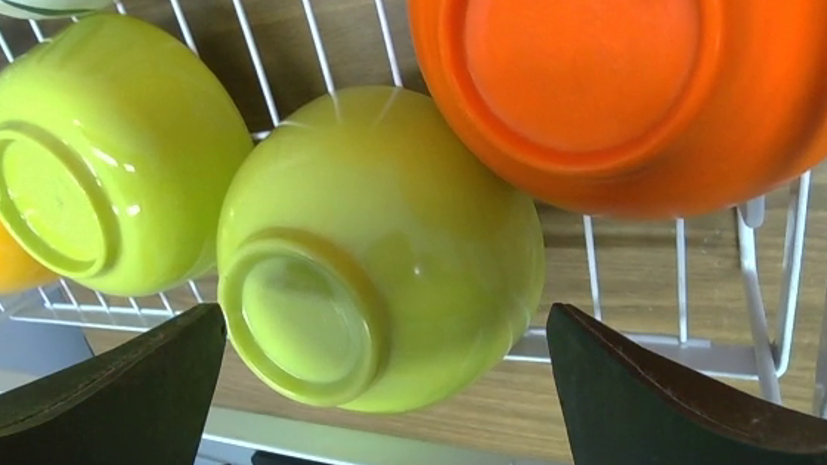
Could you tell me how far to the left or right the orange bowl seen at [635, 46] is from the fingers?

Right by 4.3 cm.

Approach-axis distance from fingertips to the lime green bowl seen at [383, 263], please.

1.1 cm.

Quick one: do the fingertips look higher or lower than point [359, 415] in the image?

Higher.

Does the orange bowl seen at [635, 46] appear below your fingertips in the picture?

No.

